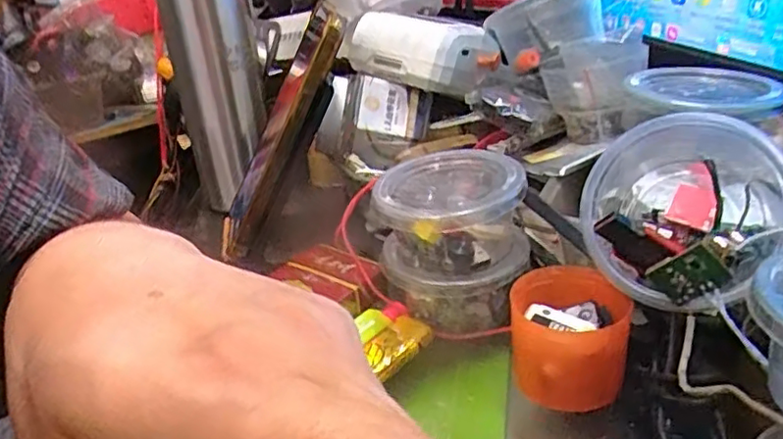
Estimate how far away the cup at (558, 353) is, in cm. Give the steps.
Opposite edges: (571, 265), (571, 412)
True size ≈ 6.7 cm
Apparent size = 412 − 265 = 147 px
Focal length ≈ 620 px
Distance from the camera = focal length × true size / apparent size = 620 × 6.7 / 147 = 28.3 cm
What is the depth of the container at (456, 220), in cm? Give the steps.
Opposite edges: (364, 212), (515, 212)
True size ≈ 8.0 cm
Apparent size = 515 − 364 = 151 px
Distance from the camera = focal length × true size / apparent size = 620 × 8.0 / 151 = 32.8 cm
